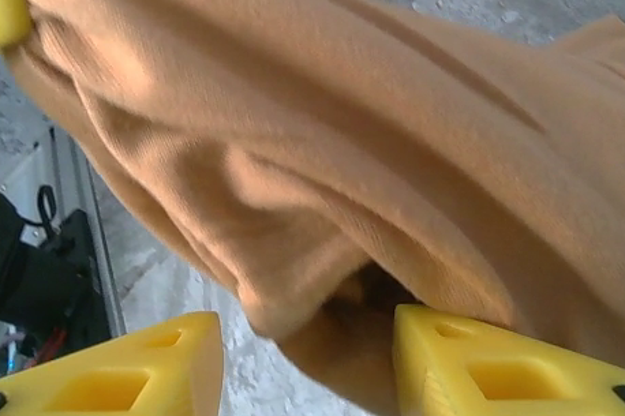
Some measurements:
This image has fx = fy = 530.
State the lateral offset of the cloth located at (x=345, y=154) with respect to the gripper tips. Give it in centimetres. Leave out the unit. Positive means right. 0.5
Does the robot need to move its hand up or down, as its camera sees things, to point at the cloth located at (x=345, y=154)? up
the depth at the cloth located at (x=345, y=154), in centimetres? Leave out the unit. 7.5
